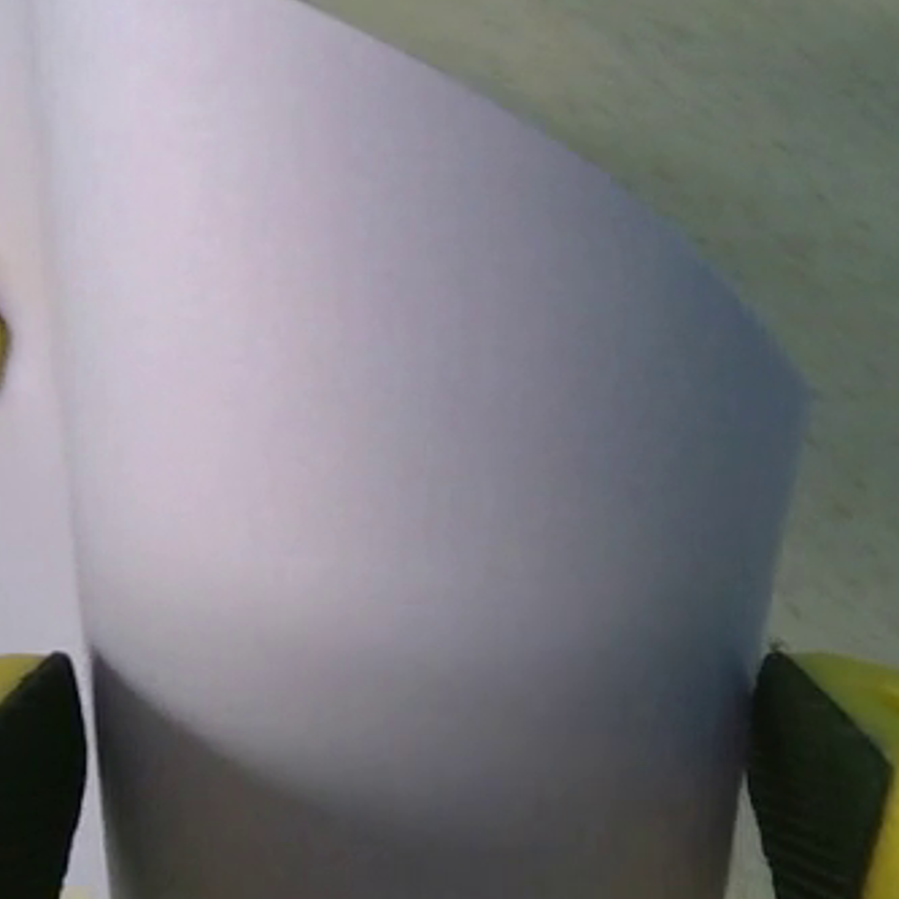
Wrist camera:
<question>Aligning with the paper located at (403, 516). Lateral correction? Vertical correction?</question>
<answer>left: 0.0 inches / up: 1.0 inches</answer>
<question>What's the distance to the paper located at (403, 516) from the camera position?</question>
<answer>3.0 inches</answer>
